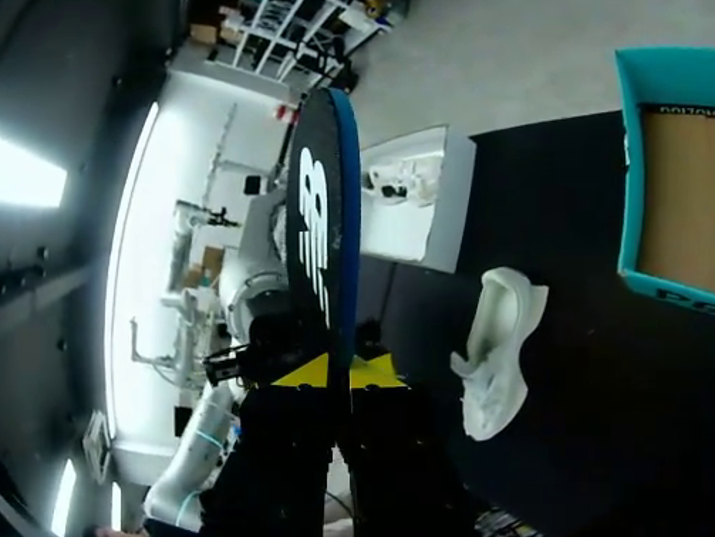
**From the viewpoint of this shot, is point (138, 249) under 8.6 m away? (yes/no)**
yes

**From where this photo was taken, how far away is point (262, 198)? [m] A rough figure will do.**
roughly 2.3 m

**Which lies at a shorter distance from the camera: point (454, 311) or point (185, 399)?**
point (454, 311)

